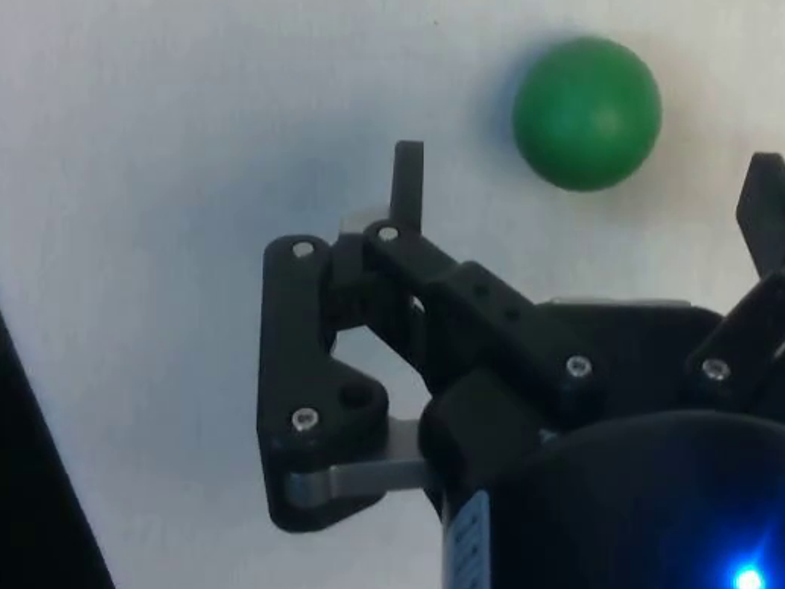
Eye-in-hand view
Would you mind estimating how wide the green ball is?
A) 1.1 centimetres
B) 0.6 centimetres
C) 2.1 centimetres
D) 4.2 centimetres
D)
